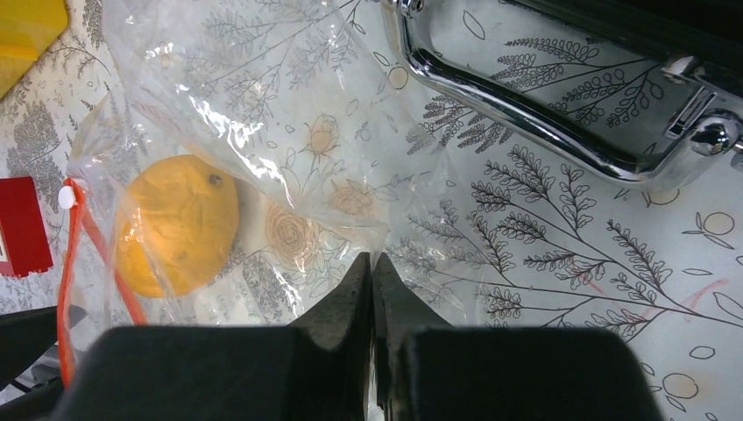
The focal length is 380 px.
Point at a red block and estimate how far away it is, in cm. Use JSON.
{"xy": [24, 246], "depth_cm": 38.1}
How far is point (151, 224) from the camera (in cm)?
18.9
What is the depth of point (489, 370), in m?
0.031
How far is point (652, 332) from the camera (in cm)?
12.5
